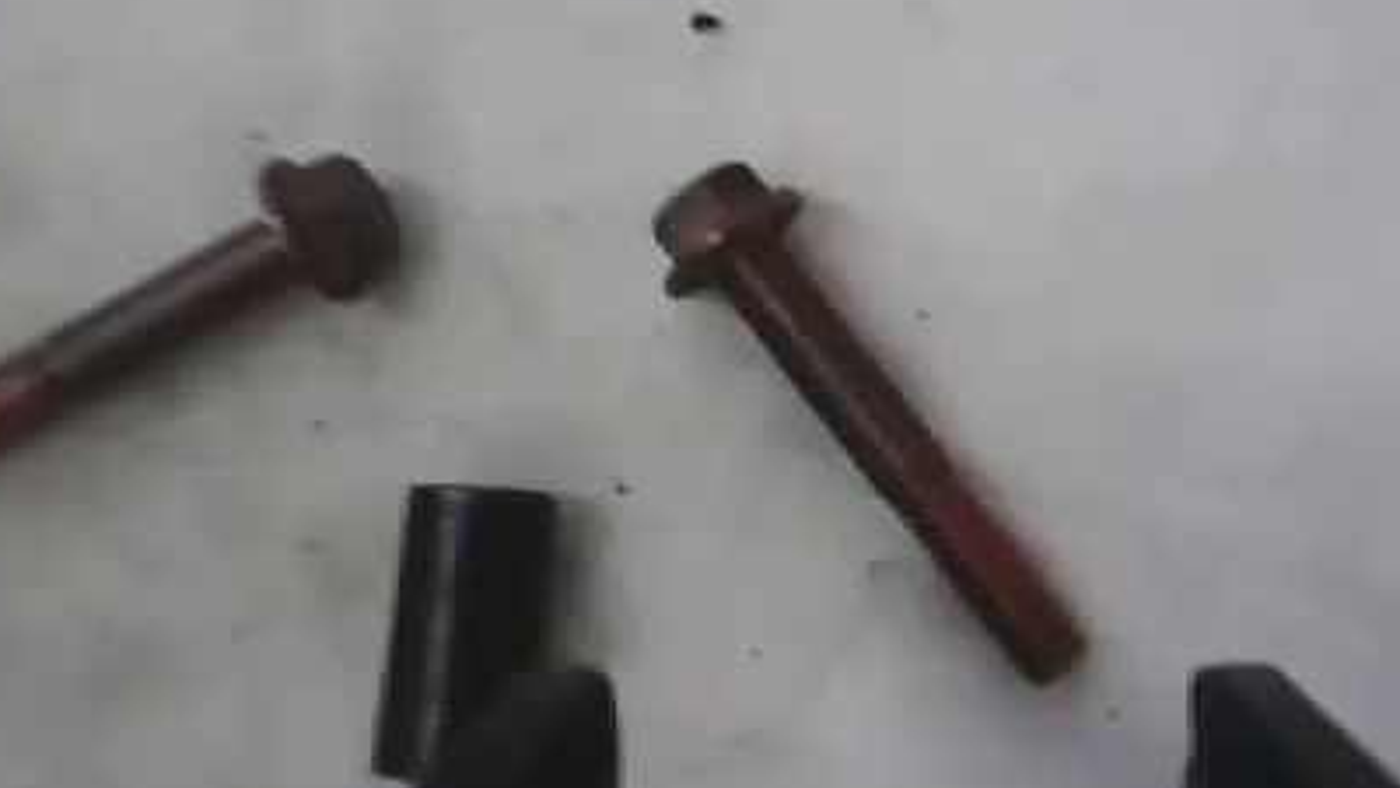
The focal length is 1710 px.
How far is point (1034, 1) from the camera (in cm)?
21.9
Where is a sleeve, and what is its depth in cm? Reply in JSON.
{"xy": [453, 628], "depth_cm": 19.8}
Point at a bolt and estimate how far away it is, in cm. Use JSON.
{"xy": [873, 418], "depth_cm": 20.3}
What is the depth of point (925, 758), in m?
0.20
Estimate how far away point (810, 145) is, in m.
0.22
